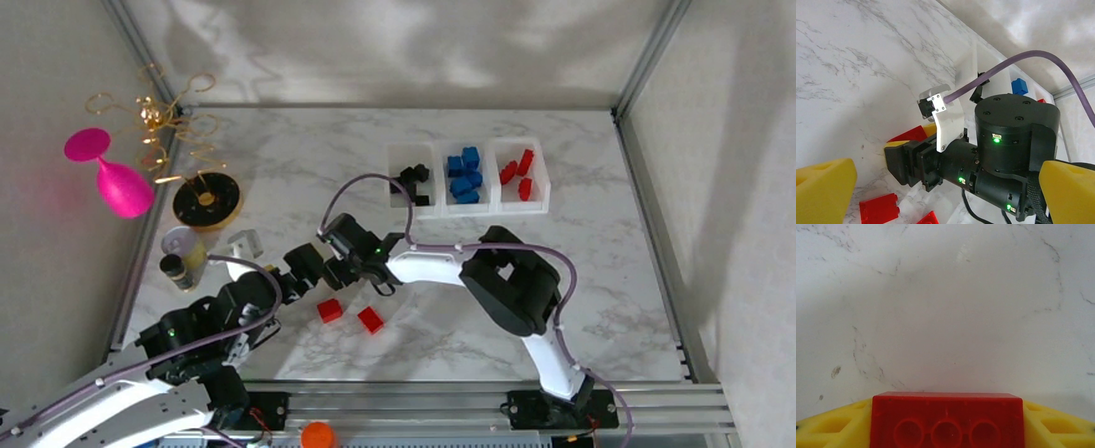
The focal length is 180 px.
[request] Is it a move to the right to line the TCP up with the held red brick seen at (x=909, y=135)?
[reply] No.
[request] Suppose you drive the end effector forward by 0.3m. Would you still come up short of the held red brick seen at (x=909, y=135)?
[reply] No.
